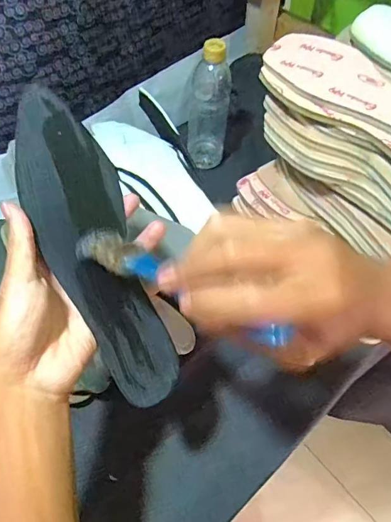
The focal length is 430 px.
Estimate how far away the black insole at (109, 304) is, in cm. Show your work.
Edges: (25, 87), (158, 402)
Real size ≈ 24.8 cm
Size in the image = √((158 - 25)² + (402 - 87)²) = 342 px
Depth = focal length · real size / size in the image = 430 · 24.8 / 342 = 31.2 cm
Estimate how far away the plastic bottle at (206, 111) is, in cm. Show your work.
Edges: (215, 37), (203, 169)
Real size ≈ 19.4 cm
Size in the image = √((215 - 203)² + (169 - 37)²) = 133 px
Depth = focal length · real size / size in the image = 430 · 19.4 / 133 = 62.7 cm
